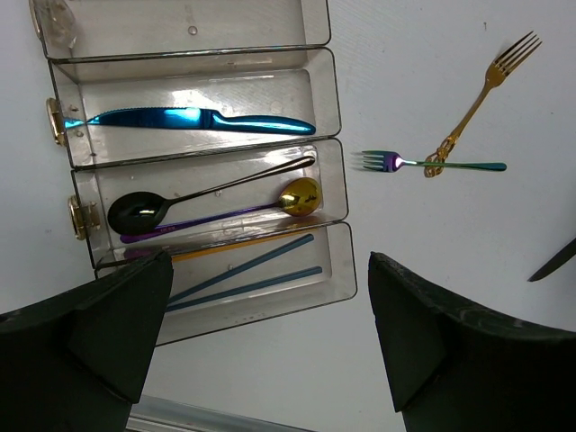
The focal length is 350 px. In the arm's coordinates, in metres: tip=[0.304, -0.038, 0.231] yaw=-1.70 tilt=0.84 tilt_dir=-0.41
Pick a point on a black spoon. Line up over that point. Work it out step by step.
Black spoon: at (137, 211)
Where the gripper would land: (213, 218)
Gap right in the image ~ -0.071 m
Gap up in the image ~ 0.008 m
Image right, in the arm's axes = (cos(yaw), sin(yaw)) = (cos(-1.70), sin(-1.70)) = (-0.129, -0.992)
Image up, in the arm's axes = (-sin(yaw), cos(yaw)) = (0.992, -0.129)
Move = gap right * image right + gap up * image up = -0.071 * (-0.129, -0.992) + 0.008 * (0.992, -0.129) = (0.017, 0.069) m
Target = tip + move = (0.304, -0.038) + (0.017, 0.069) = (0.321, 0.031) m
Distance to move = sqrt(0.017**2 + 0.069**2) = 0.071 m
Lined up before the move (within 0.02 m)? 0.071 >= 0.02, so no
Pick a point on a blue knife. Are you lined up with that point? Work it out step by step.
Blue knife: at (191, 117)
Where the gripper would land: (213, 218)
Gap right in the image ~ -0.020 m
Gap up in the image ~ 0.098 m
Image right, in the arm's axes = (cos(yaw), sin(yaw)) = (cos(-1.70), sin(-1.70)) = (-0.129, -0.992)
Image up, in the arm's axes = (-sin(yaw), cos(yaw)) = (0.992, -0.129)
Move = gap right * image right + gap up * image up = -0.020 * (-0.129, -0.992) + 0.098 * (0.992, -0.129) = (0.100, 0.007) m
Target = tip + move = (0.304, -0.038) + (0.100, 0.007) = (0.404, -0.031) m
Distance to move = sqrt(0.100**2 + 0.007**2) = 0.100 m
Lined up (within 0.02 m)? 0.100 >= 0.02, so no
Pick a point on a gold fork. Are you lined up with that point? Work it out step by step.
Gold fork: at (502, 67)
Where the gripper would land: (213, 218)
Gap right in the image ~ 0.350 m
Gap up in the image ~ 0.179 m
Image right, in the arm's axes = (cos(yaw), sin(yaw)) = (cos(-1.70), sin(-1.70)) = (-0.129, -0.992)
Image up, in the arm's axes = (-sin(yaw), cos(yaw)) = (0.992, -0.129)
Move = gap right * image right + gap up * image up = 0.350 * (-0.129, -0.992) + 0.179 * (0.992, -0.129) = (0.132, -0.370) m
Target = tip + move = (0.304, -0.038) + (0.132, -0.370) = (0.436, -0.408) m
Distance to move = sqrt(0.132**2 + (-0.370)**2) = 0.393 m
Lined up (within 0.02 m)? 0.393 >= 0.02, so no
